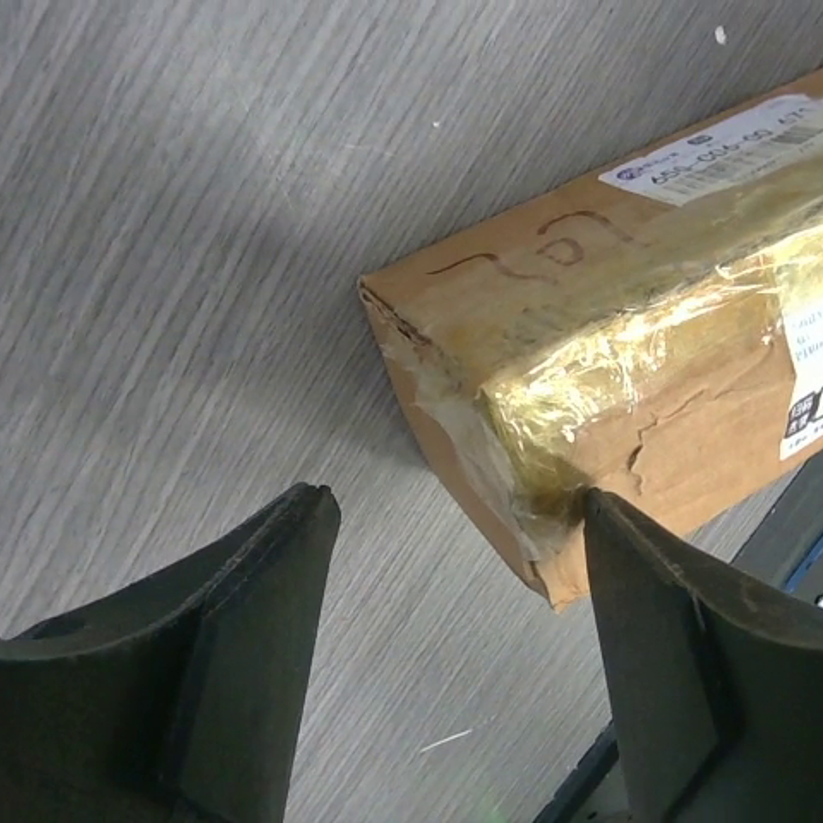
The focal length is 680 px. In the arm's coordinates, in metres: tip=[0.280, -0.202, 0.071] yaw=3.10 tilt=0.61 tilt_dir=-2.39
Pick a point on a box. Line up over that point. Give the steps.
Box: at (664, 330)
Going straight down, the gripper lands at: (367, 398)
Offset right in the picture ≈ 0.039 m
Offset up in the picture ≈ 0.038 m
Picture right, in the arm's axes = (cos(yaw), sin(yaw)) = (cos(3.10), sin(3.10)) = (-0.999, 0.042)
Picture up, in the arm's axes = (-sin(yaw), cos(yaw)) = (-0.042, -0.999)
Move = offset right × picture right + offset up × picture up = 0.039 × (-0.999, 0.042) + 0.038 × (-0.042, -0.999) = (-0.041, -0.036) m
New position = tip + move = (0.280, -0.202) + (-0.041, -0.036) = (0.239, -0.238) m
Distance to move = √((-0.041)² + (-0.036)²) = 0.055 m
Lined up before the move (within 0.02 m)? 0.055 ≥ 0.02, so no
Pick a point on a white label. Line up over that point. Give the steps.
White label: at (786, 129)
Going straight down, the gripper lands at: (367, 398)
Offset right in the picture ≈ 0.112 m
Offset up in the picture ≈ 0.073 m
Picture right, in the arm's axes = (cos(yaw), sin(yaw)) = (cos(3.10), sin(3.10)) = (-0.999, 0.042)
Picture up, in the arm's axes = (-sin(yaw), cos(yaw)) = (-0.042, -0.999)
Move = offset right × picture right + offset up × picture up = 0.112 × (-0.999, 0.042) + 0.073 × (-0.042, -0.999) = (-0.115, -0.068) m
New position = tip + move = (0.280, -0.202) + (-0.115, -0.068) = (0.165, -0.270) m
Distance to move = √((-0.115)² + (-0.068)²) = 0.134 m
Lined up before the move (within 0.02 m)? 0.134 ≥ 0.02, so no
